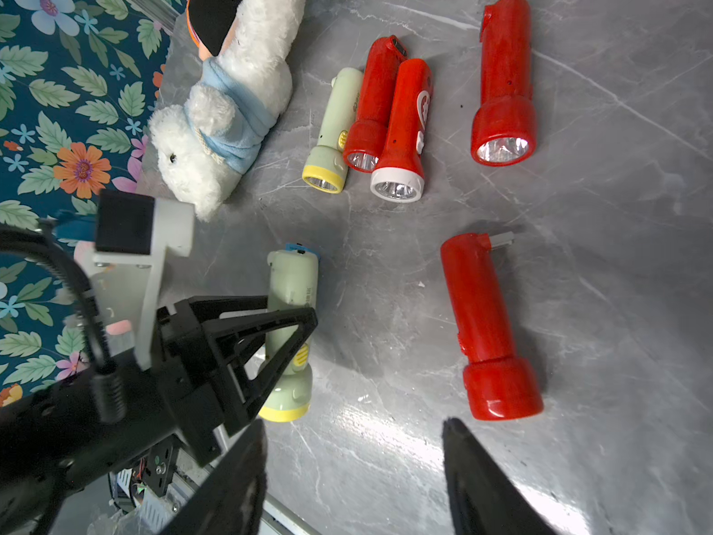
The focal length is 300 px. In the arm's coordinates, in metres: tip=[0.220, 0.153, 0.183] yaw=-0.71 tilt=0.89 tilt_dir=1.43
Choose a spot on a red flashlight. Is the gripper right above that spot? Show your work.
Red flashlight: at (502, 387)
Where the gripper would land: (462, 389)
Gap right in the picture ≈ 0.026 m
Gap up in the picture ≈ 0.002 m
Picture right, in the arm's axes = (cos(yaw), sin(yaw)) = (cos(-0.71), sin(-0.71)) = (0.758, -0.652)
Picture up, in the arm's axes = (-sin(yaw), cos(yaw)) = (0.652, 0.758)
Move = gap right * picture right + gap up * picture up = 0.026 * (0.758, -0.652) + 0.002 * (0.652, 0.758) = (0.021, -0.015) m
New position = tip + move = (0.220, 0.153) + (0.021, -0.015) = (0.241, 0.138) m
Distance to move = sqrt(0.021^2 + (-0.015)^2) = 0.026 m
Lined up (within 0.02 m)? 0.026 >= 0.02, so no
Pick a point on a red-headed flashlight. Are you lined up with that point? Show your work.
Red-headed flashlight: at (367, 136)
Where the gripper would land: (462, 389)
Gap right in the picture ≈ -0.064 m
Gap up in the picture ≈ 0.202 m
Picture right, in the arm's axes = (cos(yaw), sin(yaw)) = (cos(-0.71), sin(-0.71)) = (0.758, -0.652)
Picture up, in the arm's axes = (-sin(yaw), cos(yaw)) = (0.652, 0.758)
Move = gap right * picture right + gap up * picture up = -0.064 * (0.758, -0.652) + 0.202 * (0.652, 0.758) = (0.083, 0.195) m
New position = tip + move = (0.220, 0.153) + (0.083, 0.195) = (0.303, 0.348) m
Distance to move = sqrt(0.083^2 + 0.195^2) = 0.212 m
Lined up (within 0.02 m)? 0.212 >= 0.02, so no
